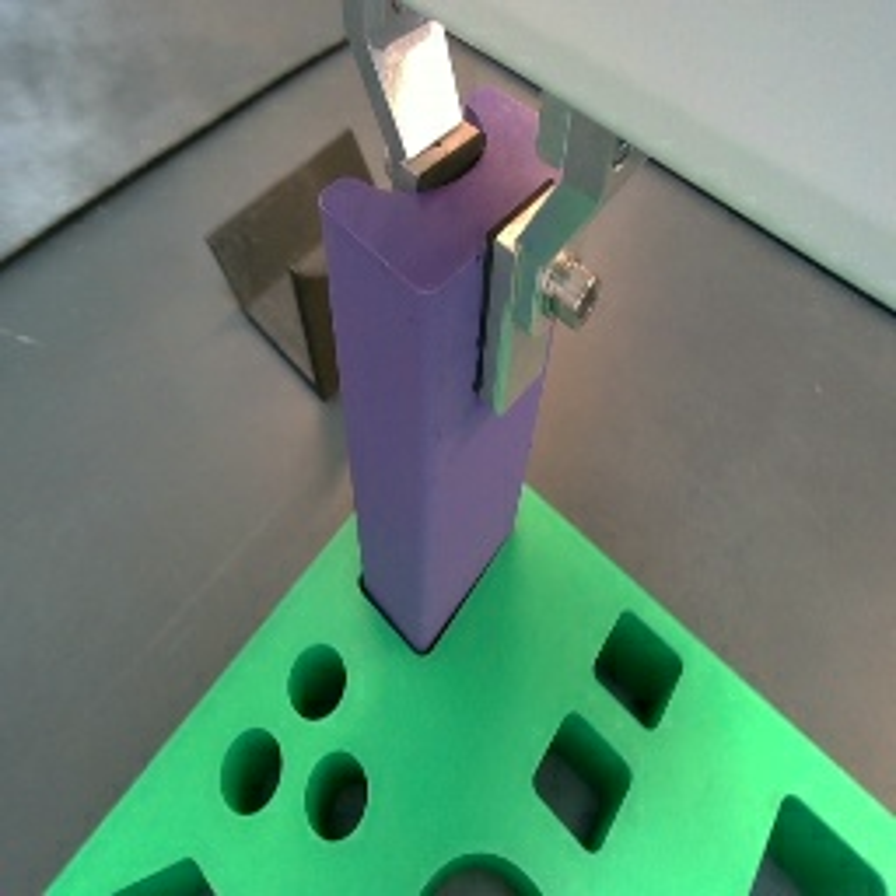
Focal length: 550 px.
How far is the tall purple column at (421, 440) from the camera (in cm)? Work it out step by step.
Actual size ≈ 13.0 cm
Endpoints: (409, 641), (438, 191)
Size in the image = sqrt((438 - 409)^2 + (641 - 191)^2) = 451 px
Depth = focal length * actual size / size in the image = 550 * 13.0 / 451 = 15.9 cm
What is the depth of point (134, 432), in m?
0.319
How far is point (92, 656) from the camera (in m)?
0.261
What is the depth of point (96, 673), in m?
0.258
